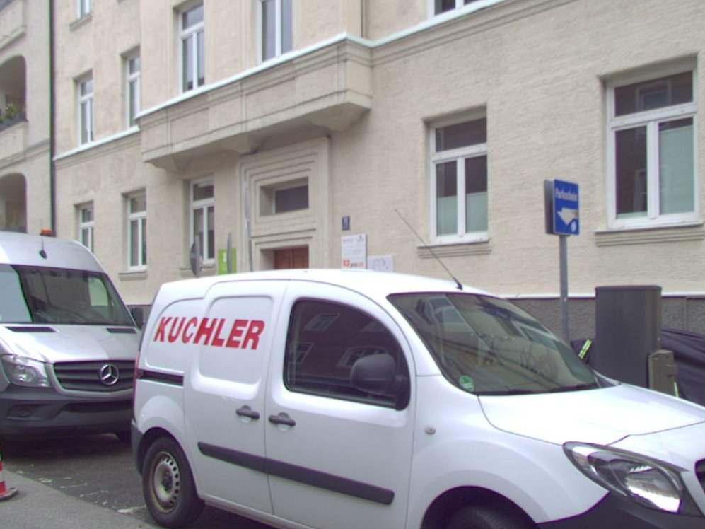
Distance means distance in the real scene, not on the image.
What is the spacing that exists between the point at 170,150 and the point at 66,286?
22.2 ft

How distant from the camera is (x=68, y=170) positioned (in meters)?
20.6

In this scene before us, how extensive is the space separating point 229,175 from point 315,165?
108 inches

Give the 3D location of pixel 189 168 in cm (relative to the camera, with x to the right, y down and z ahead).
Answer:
(-374, -213, 1624)

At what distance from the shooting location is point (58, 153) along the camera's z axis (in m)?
21.1

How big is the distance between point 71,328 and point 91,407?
92 cm

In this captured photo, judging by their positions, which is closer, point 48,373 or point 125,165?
point 48,373

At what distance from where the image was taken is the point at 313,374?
4240 mm

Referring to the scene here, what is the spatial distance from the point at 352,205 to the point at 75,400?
258 inches

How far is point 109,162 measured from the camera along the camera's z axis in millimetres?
18914

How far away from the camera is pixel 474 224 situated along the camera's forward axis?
36.4 feet

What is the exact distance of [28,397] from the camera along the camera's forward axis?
6865 mm

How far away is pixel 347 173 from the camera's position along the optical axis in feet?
41.6

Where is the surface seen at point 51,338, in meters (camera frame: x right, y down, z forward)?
(-3.17, 0.76, 7.39)

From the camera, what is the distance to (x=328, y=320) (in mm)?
4026

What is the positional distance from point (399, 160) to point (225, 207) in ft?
16.0

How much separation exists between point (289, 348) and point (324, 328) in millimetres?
256

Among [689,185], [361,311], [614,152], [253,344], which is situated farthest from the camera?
[614,152]

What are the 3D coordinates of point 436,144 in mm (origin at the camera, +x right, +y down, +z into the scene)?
(1373, -1904, 11661)

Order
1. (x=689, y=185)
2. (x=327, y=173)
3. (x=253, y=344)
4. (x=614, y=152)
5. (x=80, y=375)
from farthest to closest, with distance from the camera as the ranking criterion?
(x=327, y=173), (x=614, y=152), (x=689, y=185), (x=80, y=375), (x=253, y=344)

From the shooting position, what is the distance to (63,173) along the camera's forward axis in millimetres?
20837

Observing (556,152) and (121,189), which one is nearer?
(556,152)
